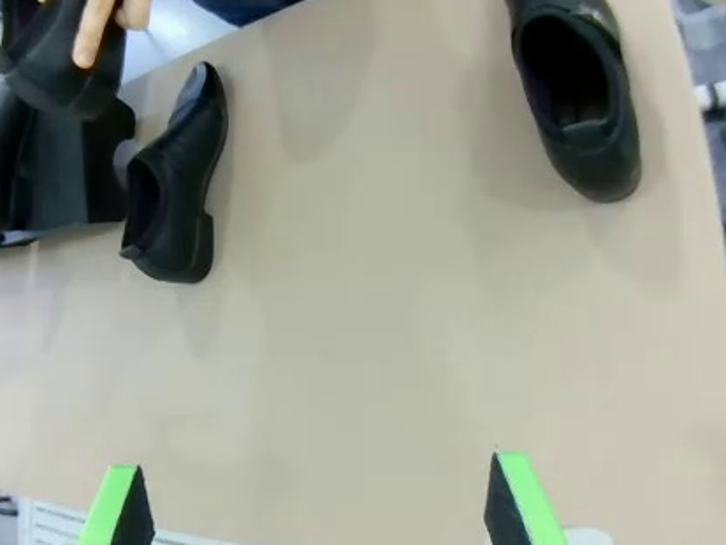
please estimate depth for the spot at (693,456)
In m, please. The depth is 0.405 meters.
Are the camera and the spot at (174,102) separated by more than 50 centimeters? Yes
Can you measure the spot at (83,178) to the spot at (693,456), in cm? The distance is about 71.0 centimeters.
